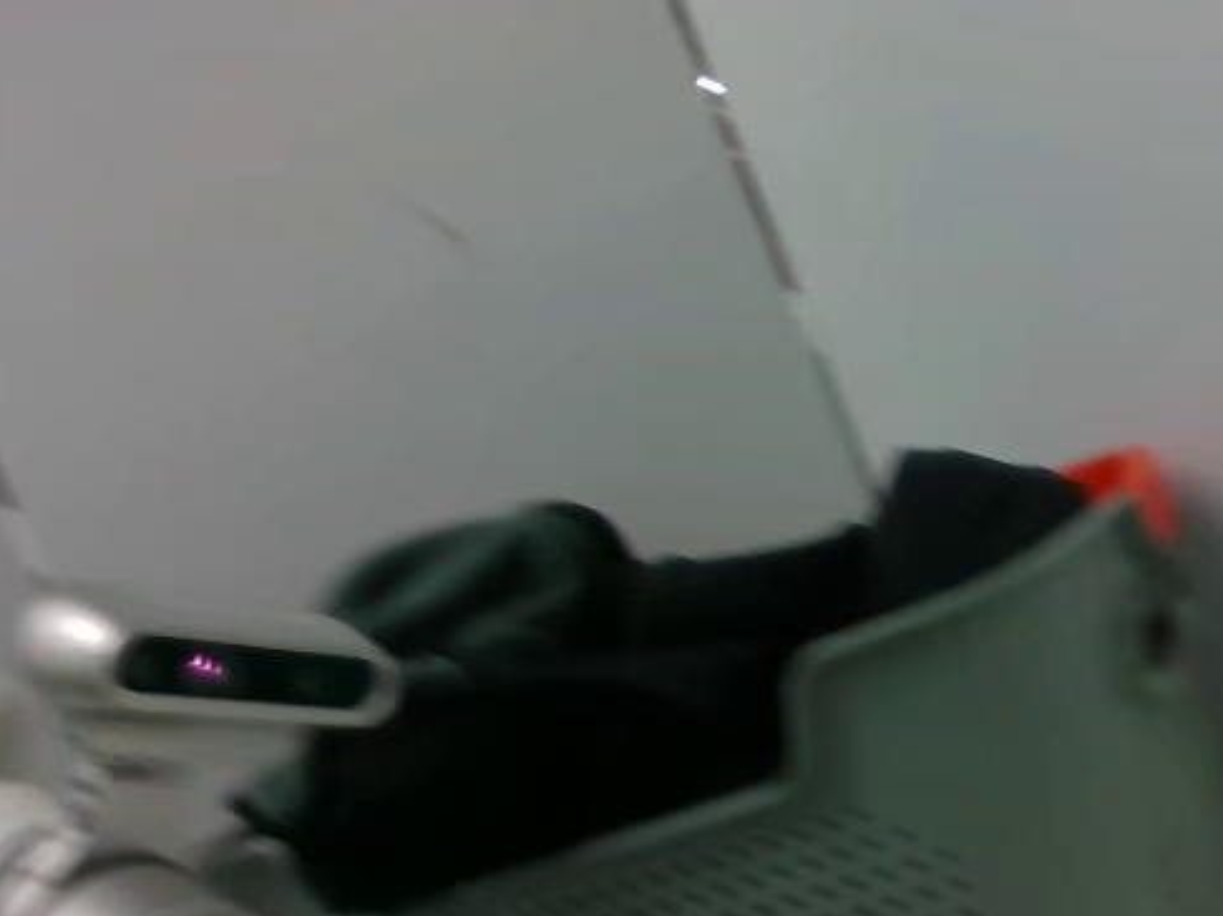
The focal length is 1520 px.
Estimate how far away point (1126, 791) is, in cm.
48.2
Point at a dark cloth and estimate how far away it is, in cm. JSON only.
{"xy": [592, 690], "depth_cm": 50.2}
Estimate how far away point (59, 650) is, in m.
0.421
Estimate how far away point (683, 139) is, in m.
0.822
